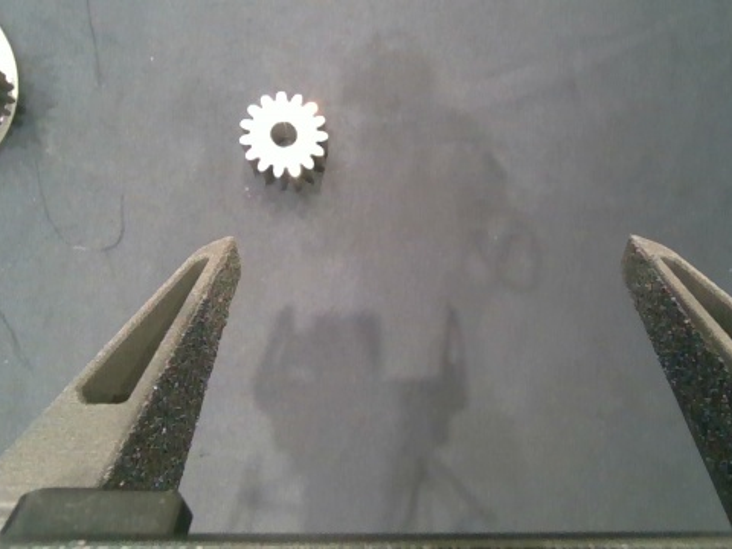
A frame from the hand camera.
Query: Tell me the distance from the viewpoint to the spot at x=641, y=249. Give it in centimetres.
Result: 11.7 centimetres
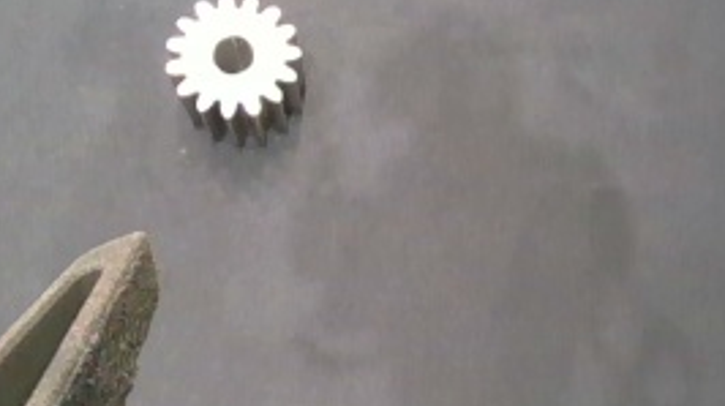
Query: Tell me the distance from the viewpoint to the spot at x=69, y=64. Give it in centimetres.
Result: 37.8 centimetres
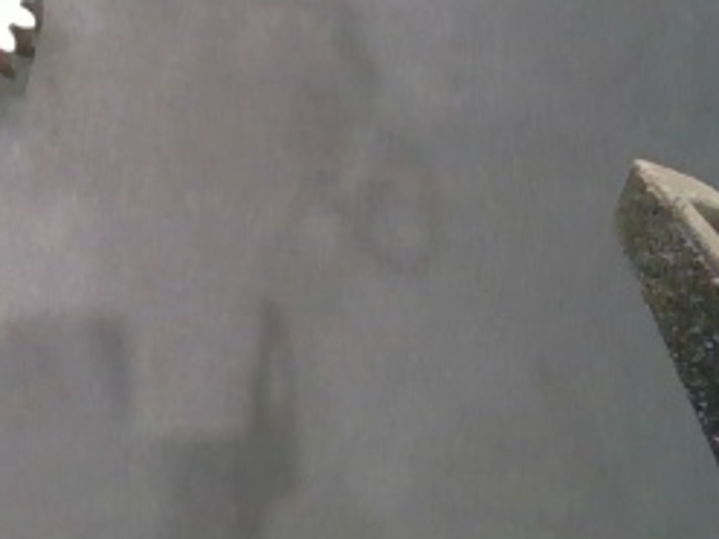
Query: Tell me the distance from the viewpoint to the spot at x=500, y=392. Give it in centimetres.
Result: 35.7 centimetres
